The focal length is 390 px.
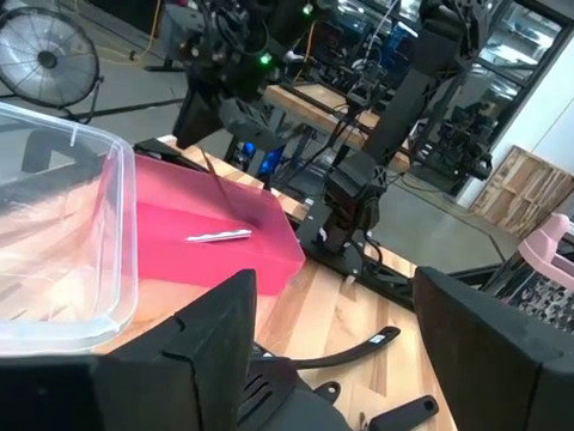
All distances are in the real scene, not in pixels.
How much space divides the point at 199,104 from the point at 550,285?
0.47 m

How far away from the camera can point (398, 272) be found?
0.69 meters

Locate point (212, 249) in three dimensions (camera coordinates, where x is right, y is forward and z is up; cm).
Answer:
(-8.8, 46.3, -4.0)

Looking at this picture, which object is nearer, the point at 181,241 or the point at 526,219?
the point at 181,241

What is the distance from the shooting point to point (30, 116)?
13.76 inches

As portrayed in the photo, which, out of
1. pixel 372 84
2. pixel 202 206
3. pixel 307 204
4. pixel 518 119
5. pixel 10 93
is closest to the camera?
pixel 202 206

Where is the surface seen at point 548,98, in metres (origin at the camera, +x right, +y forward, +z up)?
(2.783, 3.970, 1.242)

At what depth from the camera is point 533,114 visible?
4068mm

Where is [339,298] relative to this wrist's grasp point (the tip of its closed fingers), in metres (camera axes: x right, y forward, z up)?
(0.063, 0.471, -0.105)

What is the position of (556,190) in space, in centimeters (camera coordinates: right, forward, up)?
(312.9, 431.6, 28.5)

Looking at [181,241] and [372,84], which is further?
[372,84]

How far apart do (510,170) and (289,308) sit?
4801 millimetres

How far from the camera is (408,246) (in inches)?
125.73

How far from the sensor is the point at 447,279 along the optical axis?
0.09 metres

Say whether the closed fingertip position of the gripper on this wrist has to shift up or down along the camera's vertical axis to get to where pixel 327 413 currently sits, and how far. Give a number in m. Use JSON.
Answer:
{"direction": "down", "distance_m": 0.152}

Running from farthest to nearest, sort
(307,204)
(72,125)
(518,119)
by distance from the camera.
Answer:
1. (518,119)
2. (307,204)
3. (72,125)

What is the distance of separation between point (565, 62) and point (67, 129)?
4.86 metres

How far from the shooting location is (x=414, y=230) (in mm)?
3552

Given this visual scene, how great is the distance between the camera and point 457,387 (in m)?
0.08

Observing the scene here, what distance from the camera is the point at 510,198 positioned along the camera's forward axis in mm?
4569

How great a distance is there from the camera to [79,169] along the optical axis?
386 mm

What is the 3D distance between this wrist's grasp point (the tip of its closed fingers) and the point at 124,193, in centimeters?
24.3

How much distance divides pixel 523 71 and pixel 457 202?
1696 millimetres

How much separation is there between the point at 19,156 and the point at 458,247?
3832 millimetres

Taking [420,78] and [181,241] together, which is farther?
[420,78]

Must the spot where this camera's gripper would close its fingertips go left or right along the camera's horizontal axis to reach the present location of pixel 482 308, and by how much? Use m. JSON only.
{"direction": "right", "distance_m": 0.024}

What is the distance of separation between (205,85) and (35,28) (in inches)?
100.90
